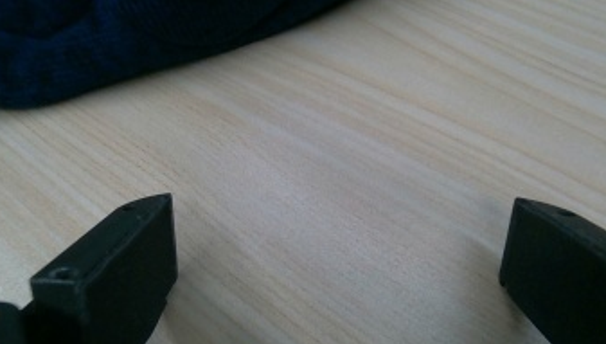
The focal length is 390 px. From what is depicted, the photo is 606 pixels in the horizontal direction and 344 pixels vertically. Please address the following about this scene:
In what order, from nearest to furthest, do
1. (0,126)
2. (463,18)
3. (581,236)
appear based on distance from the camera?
(581,236), (0,126), (463,18)

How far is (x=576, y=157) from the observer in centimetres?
12.1

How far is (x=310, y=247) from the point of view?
0.348 ft

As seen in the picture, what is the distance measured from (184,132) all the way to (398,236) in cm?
7.3

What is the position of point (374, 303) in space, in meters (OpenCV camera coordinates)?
(0.018, 0.034, 0.099)

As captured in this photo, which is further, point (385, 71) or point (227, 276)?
point (385, 71)

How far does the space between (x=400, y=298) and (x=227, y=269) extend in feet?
0.150

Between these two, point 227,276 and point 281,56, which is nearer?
point 227,276

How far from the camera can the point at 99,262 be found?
0.059 m

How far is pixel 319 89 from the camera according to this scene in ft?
0.439

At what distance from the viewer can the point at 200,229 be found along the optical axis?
109mm

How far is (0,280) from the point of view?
0.101 m

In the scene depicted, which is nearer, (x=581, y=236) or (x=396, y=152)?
(x=581, y=236)

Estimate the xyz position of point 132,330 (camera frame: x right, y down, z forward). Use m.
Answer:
(-0.030, 0.028, 0.068)

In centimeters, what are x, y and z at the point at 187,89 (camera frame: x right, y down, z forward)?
(-3.9, -2.8, 13.4)

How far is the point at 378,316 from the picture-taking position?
97 millimetres

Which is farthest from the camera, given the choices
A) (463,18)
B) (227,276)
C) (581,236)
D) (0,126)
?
(463,18)

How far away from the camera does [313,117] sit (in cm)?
12.8

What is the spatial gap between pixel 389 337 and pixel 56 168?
108 millimetres

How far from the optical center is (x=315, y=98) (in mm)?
132

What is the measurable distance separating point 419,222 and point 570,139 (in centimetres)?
6.0

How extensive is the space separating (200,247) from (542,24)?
14.9 centimetres

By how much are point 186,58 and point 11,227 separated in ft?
0.256
